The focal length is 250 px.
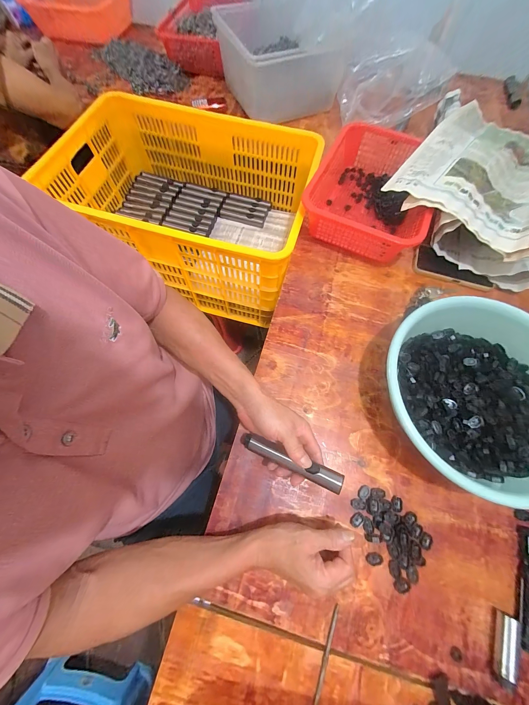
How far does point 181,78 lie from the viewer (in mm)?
768

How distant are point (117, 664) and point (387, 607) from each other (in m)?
0.898

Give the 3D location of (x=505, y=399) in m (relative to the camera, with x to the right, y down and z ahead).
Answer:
(0.395, 0.078, 0.409)

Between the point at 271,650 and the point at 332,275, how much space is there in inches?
23.90

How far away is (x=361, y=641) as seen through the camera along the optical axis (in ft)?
1.095

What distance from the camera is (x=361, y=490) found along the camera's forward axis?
0.392m

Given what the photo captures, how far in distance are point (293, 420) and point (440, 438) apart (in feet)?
0.831

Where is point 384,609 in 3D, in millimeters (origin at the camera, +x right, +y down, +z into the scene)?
(167, 358, 347)

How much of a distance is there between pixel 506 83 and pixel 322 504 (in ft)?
4.708

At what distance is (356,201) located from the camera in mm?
608

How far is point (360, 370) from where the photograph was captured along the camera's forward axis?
45.9cm

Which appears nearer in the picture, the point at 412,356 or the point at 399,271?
the point at 412,356

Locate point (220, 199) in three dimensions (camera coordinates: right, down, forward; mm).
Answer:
(-137, -480, 782)

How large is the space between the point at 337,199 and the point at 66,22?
0.988 metres

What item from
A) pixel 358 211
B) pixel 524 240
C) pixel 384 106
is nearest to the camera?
pixel 524 240

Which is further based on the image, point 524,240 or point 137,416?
point 524,240

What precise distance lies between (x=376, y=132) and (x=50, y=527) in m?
0.894

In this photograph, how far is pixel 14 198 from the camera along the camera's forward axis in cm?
18.8

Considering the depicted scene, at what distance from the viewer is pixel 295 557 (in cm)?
30.8

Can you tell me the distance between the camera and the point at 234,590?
13.87 inches

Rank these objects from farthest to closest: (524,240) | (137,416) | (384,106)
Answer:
1. (384,106)
2. (524,240)
3. (137,416)

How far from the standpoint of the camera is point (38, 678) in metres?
0.654

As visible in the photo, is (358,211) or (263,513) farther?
(358,211)
